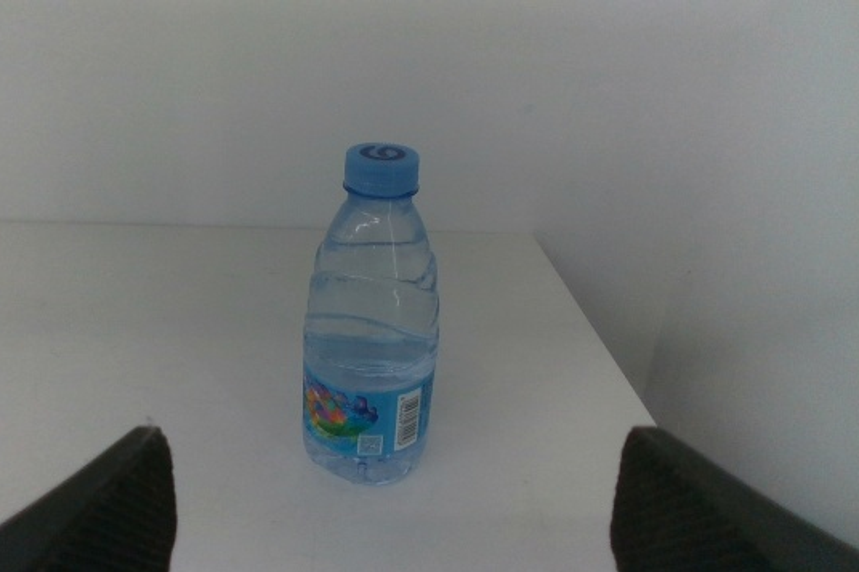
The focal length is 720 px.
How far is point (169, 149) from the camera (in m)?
0.59
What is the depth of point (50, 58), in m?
0.56
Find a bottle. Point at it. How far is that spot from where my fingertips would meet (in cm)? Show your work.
Where the fingertips would meet: at (391, 487), depth ≈ 11.9 cm
Bottle: at (374, 297), depth ≈ 32.2 cm
Ahead = object depth − fingertip depth = 32.2 − 11.9 = 20.3 cm
Right of the fingertips ≈ 0.5 cm
Down from the fingertips ≈ -3.0 cm
Straight-line distance = √(ahead² + right² + down²) = √(20.3² + 0.5² + (-3.0)²) = 20.5 cm
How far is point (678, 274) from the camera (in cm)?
66.3
